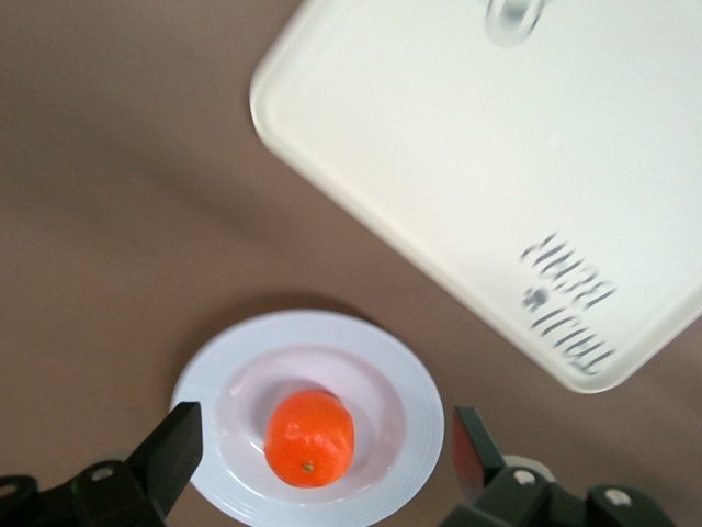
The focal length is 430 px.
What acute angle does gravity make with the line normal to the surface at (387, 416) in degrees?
Roughly 19 deg.

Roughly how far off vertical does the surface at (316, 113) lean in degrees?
Roughly 89 deg.

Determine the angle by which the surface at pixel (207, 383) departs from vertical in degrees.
Roughly 78 deg.

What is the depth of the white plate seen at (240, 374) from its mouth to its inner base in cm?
Roughly 1.7 cm.

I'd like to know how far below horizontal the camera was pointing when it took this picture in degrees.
Roughly 73 deg.

